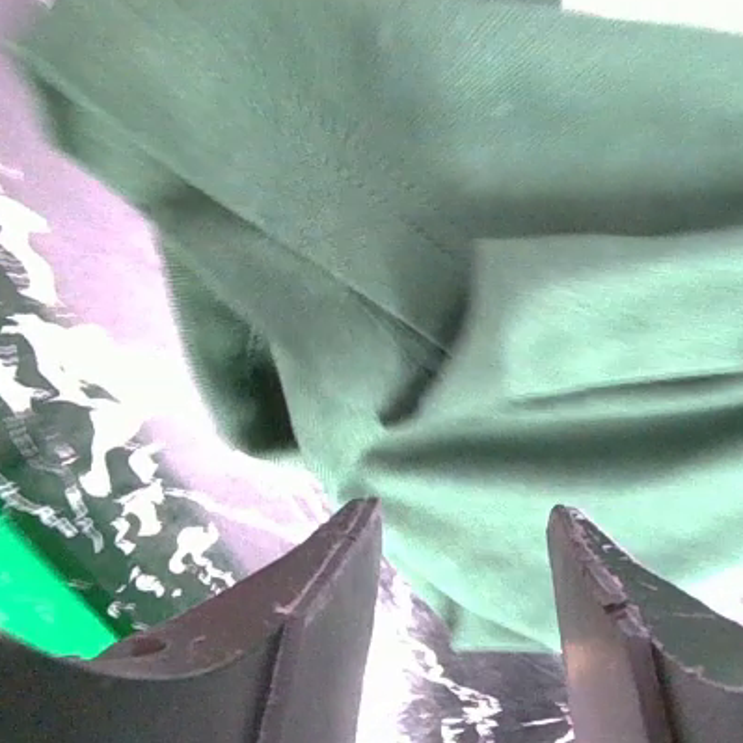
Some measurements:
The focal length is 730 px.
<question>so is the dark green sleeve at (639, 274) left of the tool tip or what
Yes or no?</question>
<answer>no</answer>
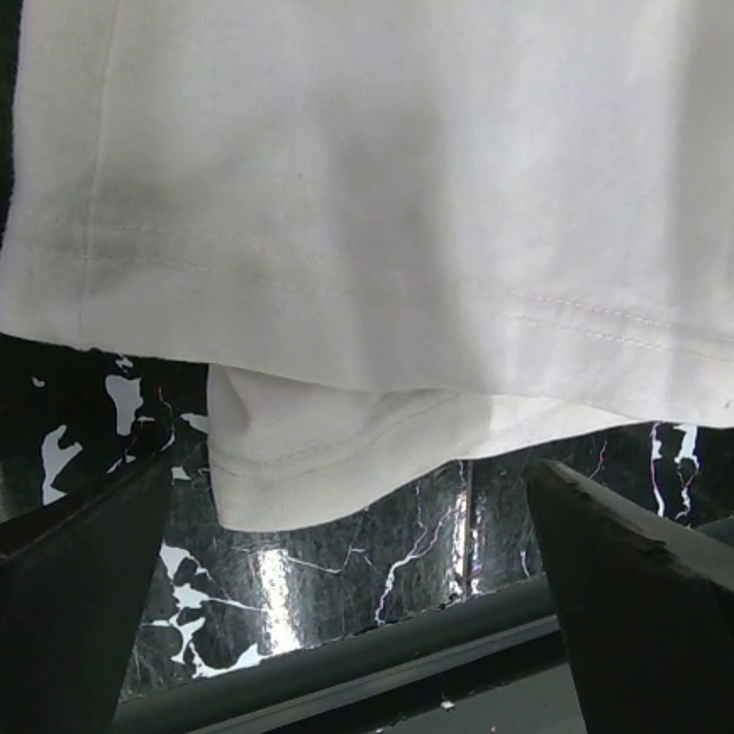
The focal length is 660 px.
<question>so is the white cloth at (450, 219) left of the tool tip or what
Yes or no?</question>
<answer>no</answer>
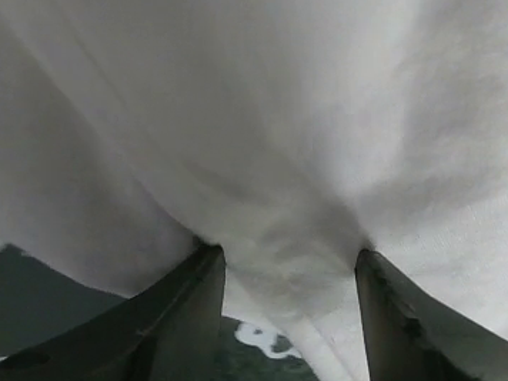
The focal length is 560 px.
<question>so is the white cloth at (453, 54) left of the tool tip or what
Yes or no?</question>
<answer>no</answer>
